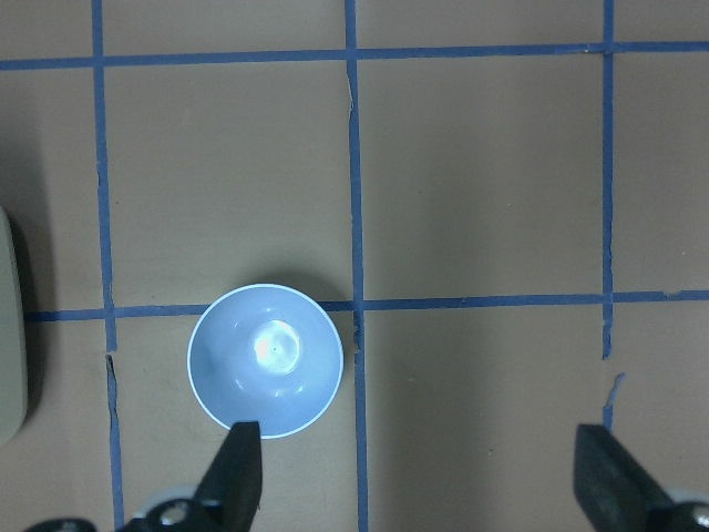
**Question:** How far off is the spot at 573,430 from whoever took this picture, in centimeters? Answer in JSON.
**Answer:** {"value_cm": 50.1}

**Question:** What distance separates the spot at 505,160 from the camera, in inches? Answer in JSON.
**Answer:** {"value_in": 19.3}

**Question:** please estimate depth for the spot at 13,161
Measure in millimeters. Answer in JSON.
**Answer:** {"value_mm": 495}

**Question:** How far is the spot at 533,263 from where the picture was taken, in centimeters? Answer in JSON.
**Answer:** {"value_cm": 49.4}

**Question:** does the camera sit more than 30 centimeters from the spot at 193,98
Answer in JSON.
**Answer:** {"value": true}

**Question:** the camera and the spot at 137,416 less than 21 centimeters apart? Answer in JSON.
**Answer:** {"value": false}

